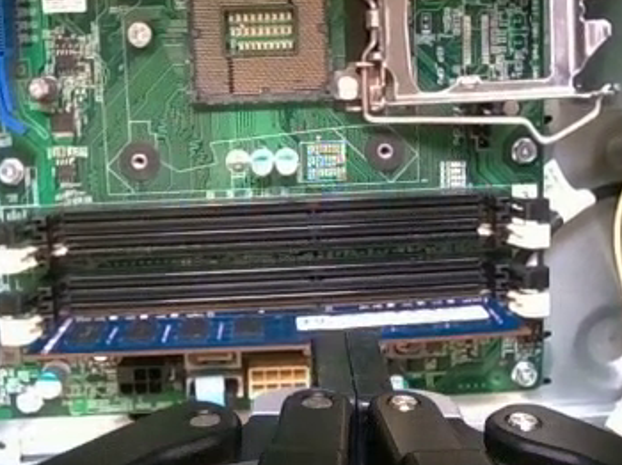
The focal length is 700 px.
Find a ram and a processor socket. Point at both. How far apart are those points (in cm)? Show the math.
Ram: pixel (278, 331), depth ≈ 19.6 cm
Processor socket: pixel (260, 31), depth ≈ 21.1 cm
Gap in the image plane ≈ 8.7 cm
Depth gap = 21.1 - 19.6 = 1.5 cm
Straight-line distance = √(gap in the image plane² + depth gap²) = √(8.7² + 1.5²) = 8.8 cm
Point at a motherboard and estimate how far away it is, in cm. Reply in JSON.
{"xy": [135, 102], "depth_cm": 21.3}
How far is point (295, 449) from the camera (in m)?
0.099
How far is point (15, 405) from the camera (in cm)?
22.2
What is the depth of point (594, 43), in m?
0.189
